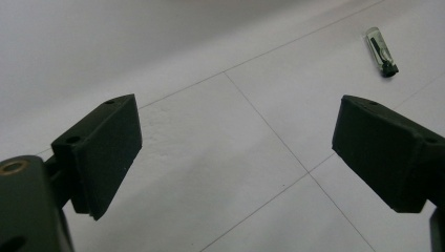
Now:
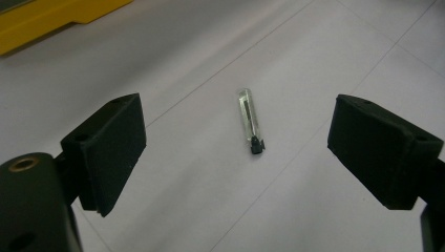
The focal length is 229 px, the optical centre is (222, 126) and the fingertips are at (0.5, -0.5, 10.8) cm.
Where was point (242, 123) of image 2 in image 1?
[370, 53]
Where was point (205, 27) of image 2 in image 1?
out of view
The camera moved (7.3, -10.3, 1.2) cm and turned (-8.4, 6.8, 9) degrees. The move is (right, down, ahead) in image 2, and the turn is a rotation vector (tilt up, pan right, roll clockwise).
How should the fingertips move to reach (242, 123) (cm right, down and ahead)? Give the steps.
Match in image 1: (370, 53)
Lens distortion: small
With the camera's turn undone = (370, 53) rotated by (8.4, -6.8, -9) degrees = (327, -1)
Disparity in y = -1 − 123 = -124 px
Pixels from centre = -1 − 126 = -127 px
Depth = (focal length × move down − pixels from centre × move ahead) ÷ disparity = (229 × (-10.3) − (-127) × 1.2) ÷ (-124) = (-2358.7 − (-152.4)) ÷ (-124) = -2206.3 ÷ (-124) = 17.8 cm
Right of the camera = (x − centre x) × depth ÷ focal length = (242 − 222) × 17.8 ÷ 229 = 1.6 cm
Down from the camera = (y − centre y) × depth ÷ focal length = (123 − 126) × 17.8 ÷ 229 = -0.2 cm
From the fingertips = (right, down, depth) − fingertips = (1.6, -0.2, 17.8) − (0.5, -0.5, 10.8) = (1.1, 0.3, 7.0) cm
Would closing now pinch that exact spot? no
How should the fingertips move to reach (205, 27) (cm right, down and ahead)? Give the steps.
Match in image 1: out of view, so can't triangulate
Estimated depth ≈ 21.0 cm
Right of the camera = (x − centre x) × depth ÷ focal length = (205 − 222) × 21.0 ÷ 229 = -1.6 cm
Down from the camera = (y − centre y) × depth ÷ focal length = (27 − 126) × 21.0 ÷ 229 = -9.1 cm
From the fingertips = (right, down, depth) − fingertips = (-1.6, -9.1, 21.0) − (0.5, -0.5, 10.8) = (-2.1, -8.6, 10.2) cm
Would closing now pinch that exact spot? no
